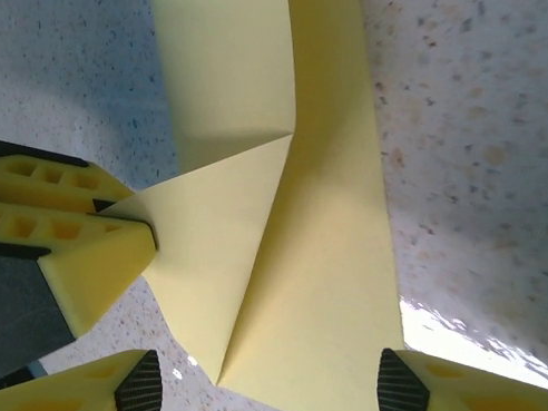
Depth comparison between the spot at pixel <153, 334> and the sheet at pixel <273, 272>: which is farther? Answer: spot at pixel <153, 334>
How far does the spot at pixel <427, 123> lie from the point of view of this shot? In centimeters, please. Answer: 10.8
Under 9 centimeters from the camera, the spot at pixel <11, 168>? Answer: No.
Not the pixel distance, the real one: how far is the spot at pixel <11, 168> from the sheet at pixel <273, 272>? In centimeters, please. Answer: 10.3
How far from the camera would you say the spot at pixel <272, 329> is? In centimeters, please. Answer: 16.0
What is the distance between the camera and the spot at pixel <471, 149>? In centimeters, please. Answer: 10.2
